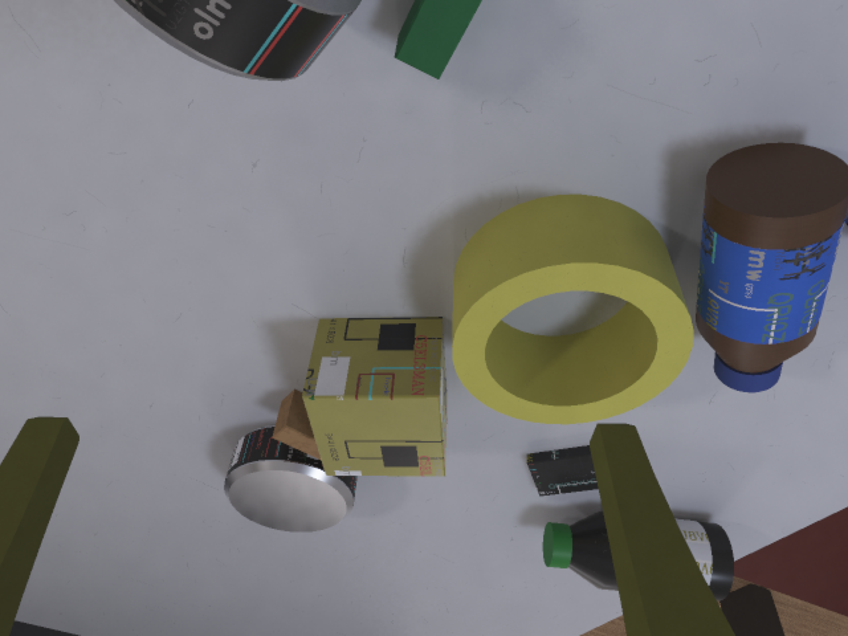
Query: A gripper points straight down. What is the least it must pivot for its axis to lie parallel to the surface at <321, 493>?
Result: around 90 degrees
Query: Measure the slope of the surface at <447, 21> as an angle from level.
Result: around 0 degrees
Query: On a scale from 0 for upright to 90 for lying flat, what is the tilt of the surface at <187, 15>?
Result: around 81 degrees
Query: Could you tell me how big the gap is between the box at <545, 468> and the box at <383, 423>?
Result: around 76mm
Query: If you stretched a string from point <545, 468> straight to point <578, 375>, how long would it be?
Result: around 119mm
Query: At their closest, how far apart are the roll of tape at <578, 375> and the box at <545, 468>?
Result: around 89mm
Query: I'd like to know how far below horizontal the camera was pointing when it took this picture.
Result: around 46 degrees
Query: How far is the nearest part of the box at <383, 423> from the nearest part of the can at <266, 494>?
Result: around 33mm
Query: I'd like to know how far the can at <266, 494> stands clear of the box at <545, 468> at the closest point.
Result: around 113mm
